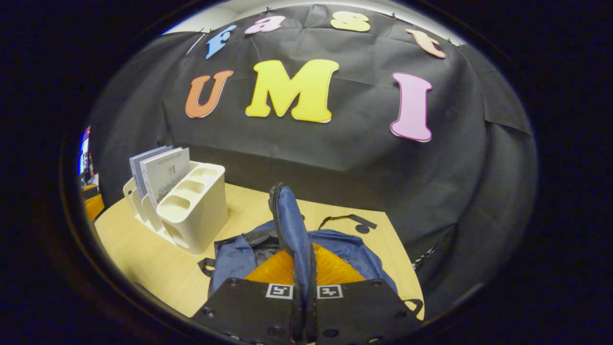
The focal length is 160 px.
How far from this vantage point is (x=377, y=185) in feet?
1.95

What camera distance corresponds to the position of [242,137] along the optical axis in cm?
62.0

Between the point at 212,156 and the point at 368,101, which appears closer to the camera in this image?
the point at 368,101

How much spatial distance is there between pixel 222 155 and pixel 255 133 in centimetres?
21.5

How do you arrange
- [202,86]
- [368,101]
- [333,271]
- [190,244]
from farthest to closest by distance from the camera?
[202,86] > [368,101] > [190,244] > [333,271]

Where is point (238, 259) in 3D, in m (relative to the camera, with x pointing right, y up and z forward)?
(-0.166, -0.228, 0.290)

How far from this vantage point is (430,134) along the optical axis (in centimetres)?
44.2

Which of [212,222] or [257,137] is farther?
[257,137]

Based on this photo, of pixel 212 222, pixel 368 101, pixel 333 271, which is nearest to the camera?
pixel 333 271

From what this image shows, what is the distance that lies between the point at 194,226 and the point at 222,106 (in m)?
0.62

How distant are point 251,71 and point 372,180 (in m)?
0.79

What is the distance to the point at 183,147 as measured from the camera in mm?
667

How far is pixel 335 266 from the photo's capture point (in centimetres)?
9.2

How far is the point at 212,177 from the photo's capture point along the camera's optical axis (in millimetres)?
389

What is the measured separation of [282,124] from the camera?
1.906 ft

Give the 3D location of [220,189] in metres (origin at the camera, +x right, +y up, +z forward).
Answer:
(-0.255, -0.042, 0.398)

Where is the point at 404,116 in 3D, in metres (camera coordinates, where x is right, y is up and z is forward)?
(0.368, 0.259, 0.454)

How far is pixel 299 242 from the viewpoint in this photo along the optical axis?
11.6cm

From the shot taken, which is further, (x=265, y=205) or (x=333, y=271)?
(x=265, y=205)

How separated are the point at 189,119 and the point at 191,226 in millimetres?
726

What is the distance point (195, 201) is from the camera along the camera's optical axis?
11.19 inches

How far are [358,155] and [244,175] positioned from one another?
508 millimetres

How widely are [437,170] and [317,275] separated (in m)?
0.70
